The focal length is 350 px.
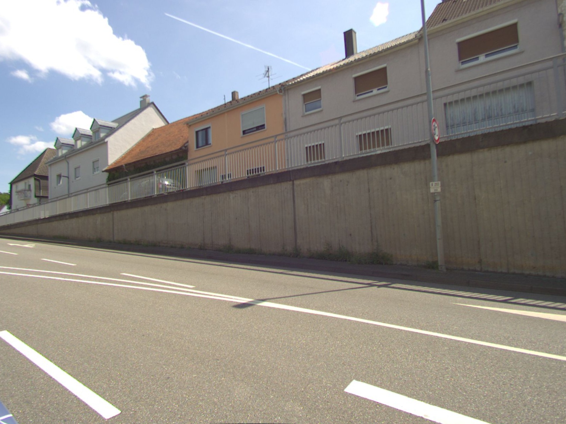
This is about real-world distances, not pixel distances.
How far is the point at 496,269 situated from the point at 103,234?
725 inches

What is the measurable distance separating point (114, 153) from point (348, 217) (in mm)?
29377

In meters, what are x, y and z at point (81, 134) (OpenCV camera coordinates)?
(-21.34, -8.03, 35.83)

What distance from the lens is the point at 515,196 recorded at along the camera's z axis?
7.93m

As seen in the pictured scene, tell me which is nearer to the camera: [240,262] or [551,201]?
[551,201]

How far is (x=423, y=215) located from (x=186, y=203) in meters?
9.43

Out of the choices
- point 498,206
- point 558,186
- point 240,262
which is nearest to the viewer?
point 558,186

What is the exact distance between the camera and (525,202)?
7804mm

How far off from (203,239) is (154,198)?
153 inches

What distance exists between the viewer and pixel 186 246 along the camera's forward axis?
574 inches

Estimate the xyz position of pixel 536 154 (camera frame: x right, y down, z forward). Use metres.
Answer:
(5.22, -1.16, 7.73)

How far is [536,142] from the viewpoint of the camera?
7747 mm

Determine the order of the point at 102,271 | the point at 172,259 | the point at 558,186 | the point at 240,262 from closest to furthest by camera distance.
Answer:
the point at 558,186 → the point at 102,271 → the point at 240,262 → the point at 172,259

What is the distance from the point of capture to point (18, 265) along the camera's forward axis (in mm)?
10983

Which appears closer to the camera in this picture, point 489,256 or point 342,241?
point 489,256

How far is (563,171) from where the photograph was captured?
24.5ft

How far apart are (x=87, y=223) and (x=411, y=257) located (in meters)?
18.6

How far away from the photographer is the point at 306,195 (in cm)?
1106

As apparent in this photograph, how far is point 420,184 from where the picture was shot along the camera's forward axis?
29.7 feet

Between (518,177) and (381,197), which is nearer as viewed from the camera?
(518,177)

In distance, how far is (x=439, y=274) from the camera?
8081 millimetres

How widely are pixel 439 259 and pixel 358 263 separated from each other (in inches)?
77.6

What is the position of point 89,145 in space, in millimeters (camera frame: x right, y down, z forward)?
(-19675, -6597, 34412)
